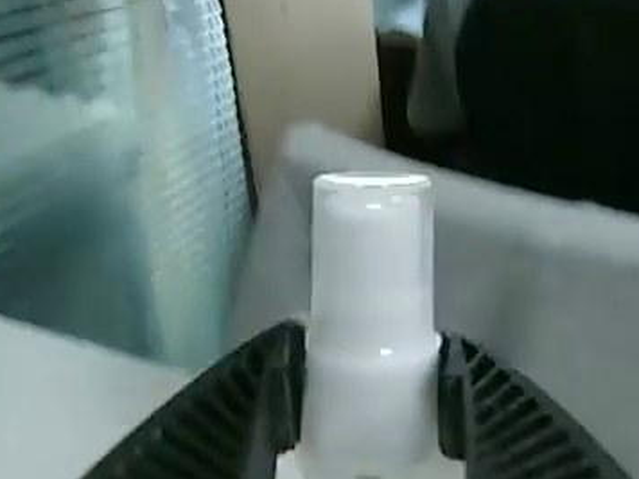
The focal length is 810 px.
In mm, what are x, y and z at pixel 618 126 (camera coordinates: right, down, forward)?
(308, -117, 809)

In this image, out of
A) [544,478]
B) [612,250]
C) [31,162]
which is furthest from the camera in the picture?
[31,162]

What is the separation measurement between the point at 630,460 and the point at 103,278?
82.6 centimetres

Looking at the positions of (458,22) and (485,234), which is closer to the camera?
(485,234)

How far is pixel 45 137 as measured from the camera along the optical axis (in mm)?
1058

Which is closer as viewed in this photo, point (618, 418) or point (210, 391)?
point (210, 391)

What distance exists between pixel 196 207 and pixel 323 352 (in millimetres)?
1223

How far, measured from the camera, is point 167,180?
1268 mm

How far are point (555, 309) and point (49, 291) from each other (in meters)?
0.779

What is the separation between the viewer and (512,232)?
0.490 meters

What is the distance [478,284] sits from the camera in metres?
0.533

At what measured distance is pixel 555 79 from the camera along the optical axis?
0.828 metres

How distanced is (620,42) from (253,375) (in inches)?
29.75

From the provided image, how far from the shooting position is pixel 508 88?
2.864 feet

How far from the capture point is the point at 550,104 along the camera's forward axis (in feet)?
2.773

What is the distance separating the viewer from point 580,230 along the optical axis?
467 millimetres

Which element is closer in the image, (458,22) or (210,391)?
(210,391)

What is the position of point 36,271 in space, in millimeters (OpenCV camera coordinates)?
(-360, 41, 1080)

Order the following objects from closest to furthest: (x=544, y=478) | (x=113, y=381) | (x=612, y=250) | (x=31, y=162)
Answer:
(x=544, y=478)
(x=612, y=250)
(x=113, y=381)
(x=31, y=162)

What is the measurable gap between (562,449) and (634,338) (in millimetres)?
428

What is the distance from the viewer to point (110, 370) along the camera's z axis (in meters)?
0.681

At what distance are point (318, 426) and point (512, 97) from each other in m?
0.794

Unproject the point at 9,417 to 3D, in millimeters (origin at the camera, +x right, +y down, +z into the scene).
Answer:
(-229, 132, 633)
